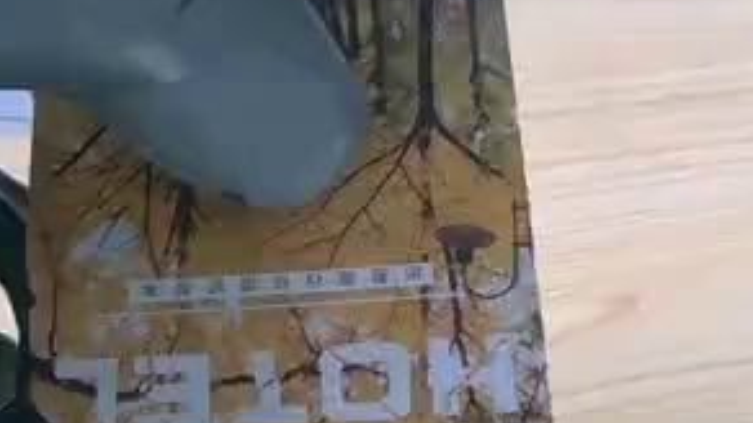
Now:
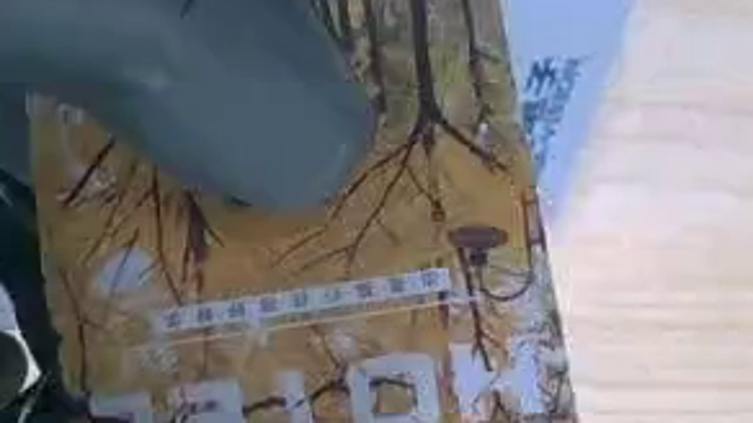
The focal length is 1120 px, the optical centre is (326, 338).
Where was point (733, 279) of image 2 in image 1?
[602, 67]
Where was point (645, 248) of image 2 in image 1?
[542, 49]
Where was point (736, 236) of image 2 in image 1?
[603, 31]
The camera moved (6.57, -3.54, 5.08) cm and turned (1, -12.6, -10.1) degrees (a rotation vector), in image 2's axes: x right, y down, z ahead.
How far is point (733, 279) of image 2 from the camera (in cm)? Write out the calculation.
Match in image 1: (602, 67)
Lens distortion: small
Corrected for the turn = (602, 67) rotated by (-1, 12.6, 10.1) degrees = (927, 144)
Disparity in x = 927 - 733 = 194 px
Pixels from centre = 927 - 326 = 601 px
Depth = (focal length · move right - pixels from centre · move ahead) / disparity = (1120 · 6.57 - 601 · 5.08) / 194 = (7358.4 - 3053.08) / 194 = 4305.32 / 194 = 22.2 cm
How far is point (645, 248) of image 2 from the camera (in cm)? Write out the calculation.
Match in image 1: (542, 49)
Lens distortion: small
Corrected for the turn = (542, 49) rotated by (-1, 12.6, 10.1) degrees = (861, 117)
Disparity in x = 861 - 645 = 216 px
Pixels from centre = 861 - 326 = 535 px
Depth = (focal length · move right - pixels from centre · move ahead) / disparity = (1120 · 6.57 - 535 · 5.08) / 216 = (7358.4 - 2717.8) / 216 = 4640.6 / 216 = 21.5 cm
